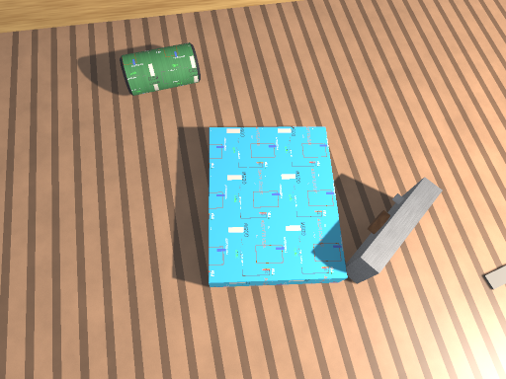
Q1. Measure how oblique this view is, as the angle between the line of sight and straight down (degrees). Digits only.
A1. 23

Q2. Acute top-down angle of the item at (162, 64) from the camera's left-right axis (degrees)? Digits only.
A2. 17

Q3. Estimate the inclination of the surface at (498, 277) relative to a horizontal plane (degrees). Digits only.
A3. 0

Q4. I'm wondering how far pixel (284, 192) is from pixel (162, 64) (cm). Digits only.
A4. 29

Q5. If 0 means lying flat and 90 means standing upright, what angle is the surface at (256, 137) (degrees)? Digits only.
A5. 0

